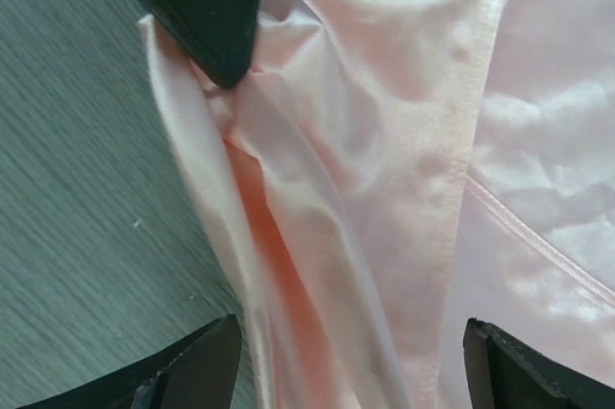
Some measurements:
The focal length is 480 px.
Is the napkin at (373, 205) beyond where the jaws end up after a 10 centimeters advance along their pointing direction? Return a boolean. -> False
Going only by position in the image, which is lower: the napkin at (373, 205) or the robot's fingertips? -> The robot's fingertips
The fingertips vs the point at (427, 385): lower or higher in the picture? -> Higher
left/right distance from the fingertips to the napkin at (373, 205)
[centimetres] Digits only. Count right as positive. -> +0.7
